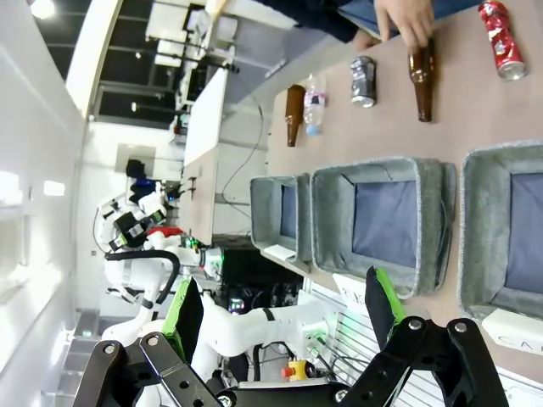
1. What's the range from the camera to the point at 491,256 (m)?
0.356 m
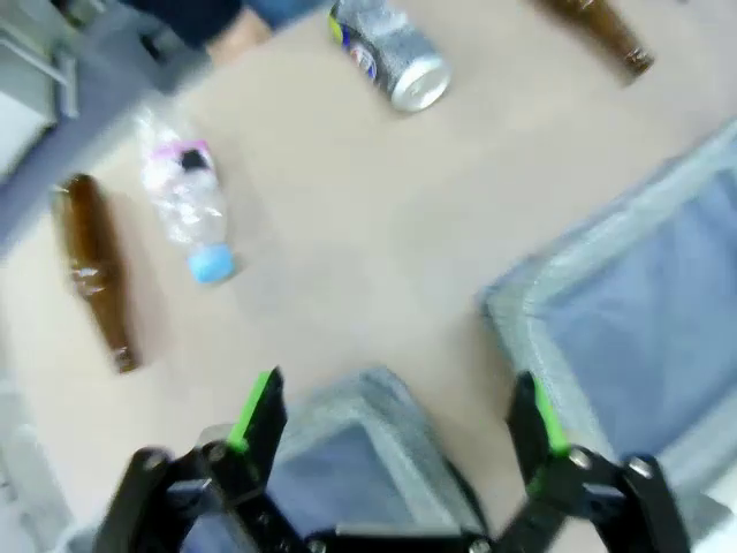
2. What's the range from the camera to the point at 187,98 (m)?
0.359 m
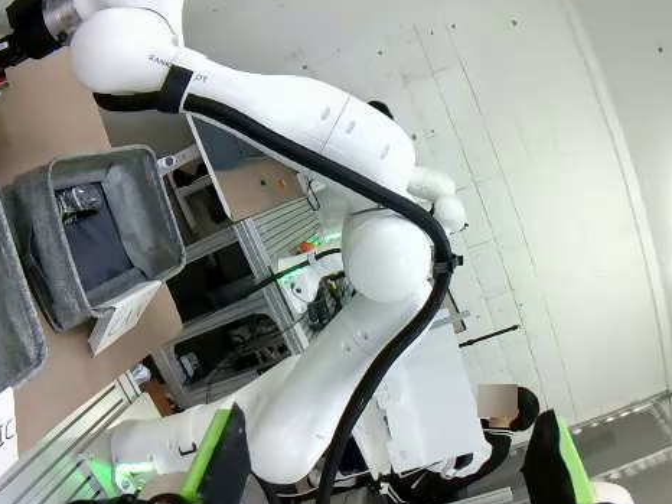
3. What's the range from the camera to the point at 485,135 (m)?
3.130 m
